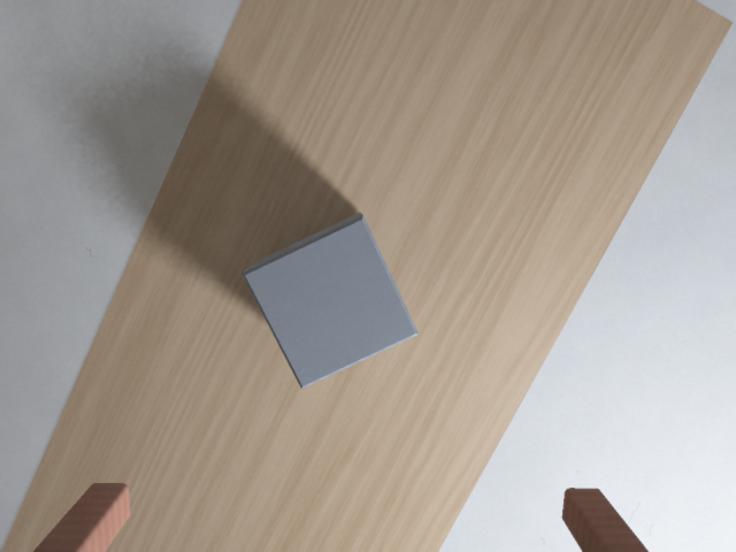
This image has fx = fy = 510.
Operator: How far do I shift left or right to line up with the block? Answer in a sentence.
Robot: For the fingers to line up with the block, the hand should shift 1.0 centimetres left.
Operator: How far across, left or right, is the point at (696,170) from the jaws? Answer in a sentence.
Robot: Taken left-right from the claw, the point at (696,170) is located 19.7 centimetres right.
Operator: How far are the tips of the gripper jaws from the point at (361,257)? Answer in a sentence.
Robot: From the end effector fingertips to the point at (361,257) it is 12.5 centimetres.
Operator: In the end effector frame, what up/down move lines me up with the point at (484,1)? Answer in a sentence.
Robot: In the gripper frame, the vertical correction needed to align with the point at (484,1) is 17.2 centimetres up.
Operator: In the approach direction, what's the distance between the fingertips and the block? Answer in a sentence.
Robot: Depth-wise, along the approach, the block lies in front of the fingers by 11.6 centimetres.
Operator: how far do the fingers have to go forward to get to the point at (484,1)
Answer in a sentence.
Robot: The point at (484,1) lies ahead of the gripper tips, along the gripper axis, by 18.3 centimetres.
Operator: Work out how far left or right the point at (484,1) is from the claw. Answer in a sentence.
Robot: The sideways correction needed to align the end effector with the point at (484,1) is 7.2 centimetres right.
